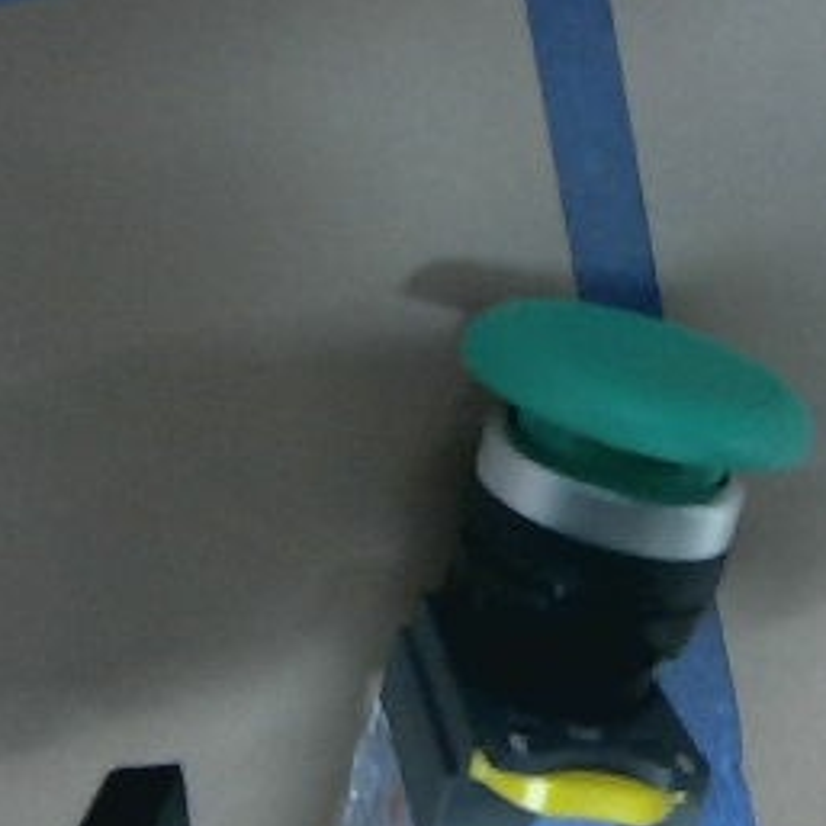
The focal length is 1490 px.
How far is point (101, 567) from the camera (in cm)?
17.4
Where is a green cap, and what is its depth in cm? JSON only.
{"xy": [631, 403], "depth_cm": 15.4}
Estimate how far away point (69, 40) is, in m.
0.159
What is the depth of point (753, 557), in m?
0.195
